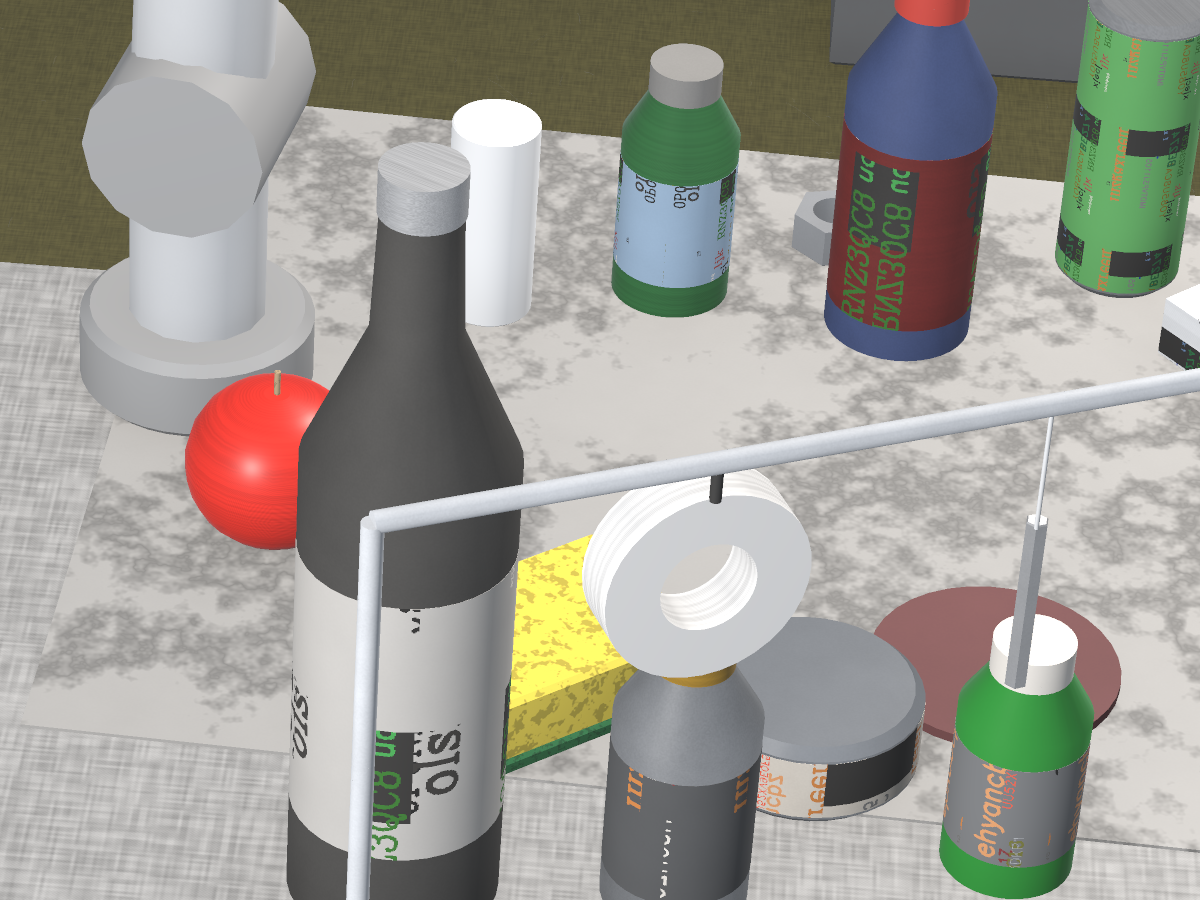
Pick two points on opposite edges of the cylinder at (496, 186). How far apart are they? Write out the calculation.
Real span ≈ 9.6 cm
Edge pixels: (496, 99), (496, 326)
Span in pixels = 326 - 99 = 227 px
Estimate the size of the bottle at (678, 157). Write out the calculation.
Real span ≈ 11.6 cm
Edge pixels: (666, 316), (688, 44)
Span in pixels = √((688 - 666)² + (316 - 44)²) = 273 px
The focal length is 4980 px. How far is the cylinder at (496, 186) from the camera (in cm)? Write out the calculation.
Distance = focal length × real span / span in pixels = 4980 × 9.6 / 227 = 210.6 cm
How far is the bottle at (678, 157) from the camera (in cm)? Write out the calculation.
Distance = focal length × real span / span in pixels = 4980 × 11.6 / 273 = 211.6 cm
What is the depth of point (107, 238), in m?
3.227
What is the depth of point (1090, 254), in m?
2.101
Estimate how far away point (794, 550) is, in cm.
151.5
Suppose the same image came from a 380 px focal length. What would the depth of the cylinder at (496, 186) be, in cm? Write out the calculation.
Distance = focal length × real span / span in pixels = 380 × 9.6 / 227 = 16.1 cm
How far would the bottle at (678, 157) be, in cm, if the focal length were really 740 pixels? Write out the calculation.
Distance = focal length × real span / span in pixels = 740 × 11.6 / 273 = 31.4 cm
